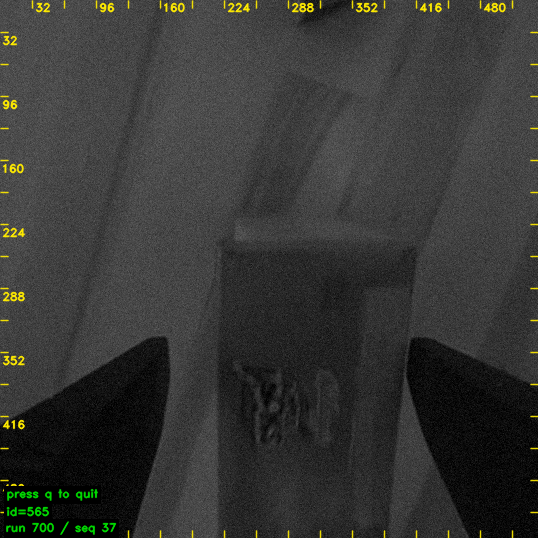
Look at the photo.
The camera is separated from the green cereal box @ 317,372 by 10 centimetres.
